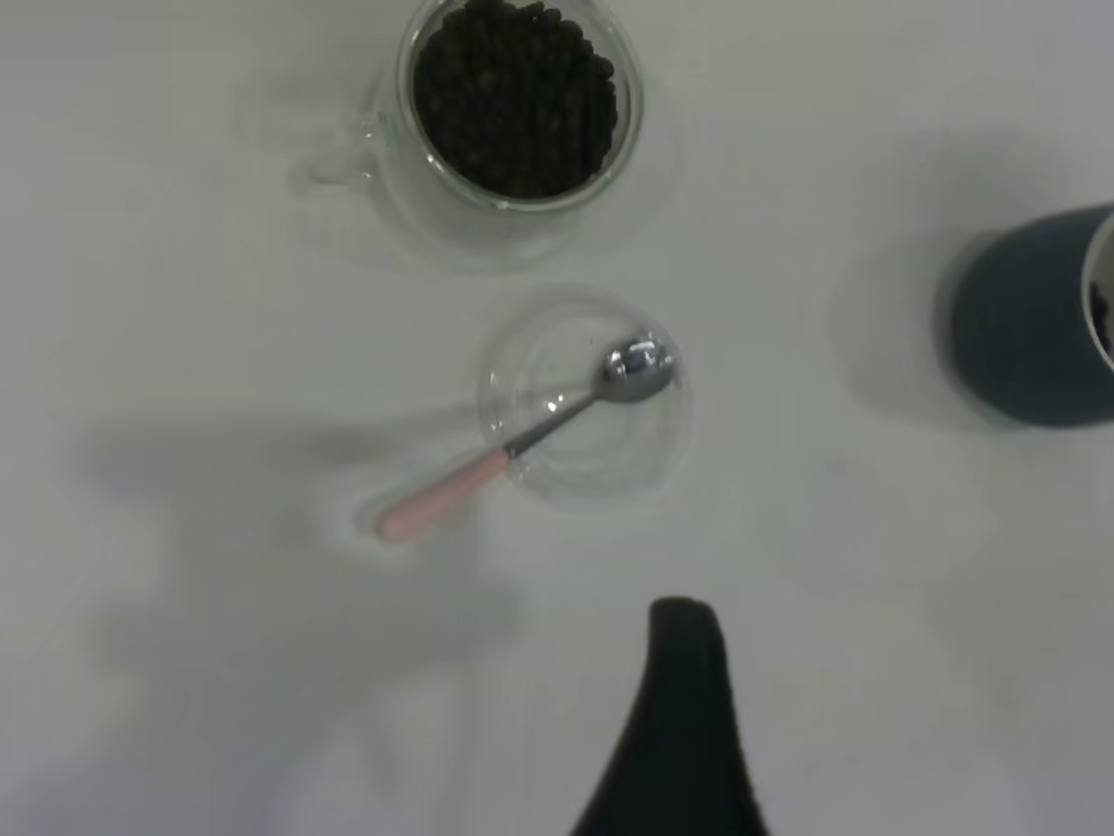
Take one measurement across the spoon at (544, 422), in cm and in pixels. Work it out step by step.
Physical size ≈ 14.4 cm
Edge pixels: (374, 524), (668, 350)
Size in pixels = √((668 - 374)² + (524 - 350)²) = 342 px
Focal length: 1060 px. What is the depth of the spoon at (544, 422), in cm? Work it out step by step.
Depth = focal length · physical size / size in pixels = 1060 · 14.4 / 342 = 44.6 cm
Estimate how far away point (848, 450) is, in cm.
47.9
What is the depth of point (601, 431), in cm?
45.1
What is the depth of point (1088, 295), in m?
0.412
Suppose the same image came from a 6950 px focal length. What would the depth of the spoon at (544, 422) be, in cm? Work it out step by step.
Depth = focal length · physical size / size in pixels = 6950 · 14.4 / 342 = 292.6 cm
